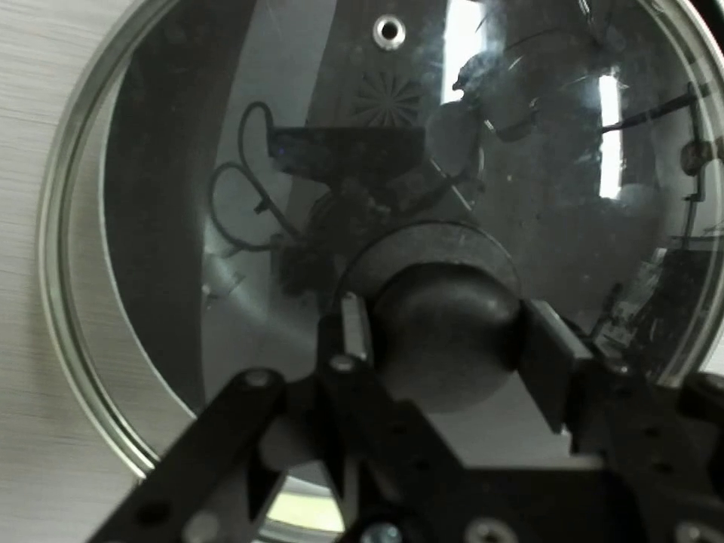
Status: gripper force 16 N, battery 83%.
> depth of point [246, 406]
In centimeters, please. Digits only.
10.8
> Depth to point [596, 237], please. In centimeters, please. Digits only.
20.9
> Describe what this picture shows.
A robot gripper has its fingers around the black knob of a shiny glass lid with a metal rim, with reflections of the room and equipment in the glass.
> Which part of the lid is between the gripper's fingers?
Its knob
> What's the distance from my viewpoint to point [517, 154] (centimeters)? Digits only.
19.6
> Let me know the depth of the lid at [157, 195]. In centimeters, please. Digits only.
19.1
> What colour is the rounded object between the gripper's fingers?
Black
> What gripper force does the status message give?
16 N
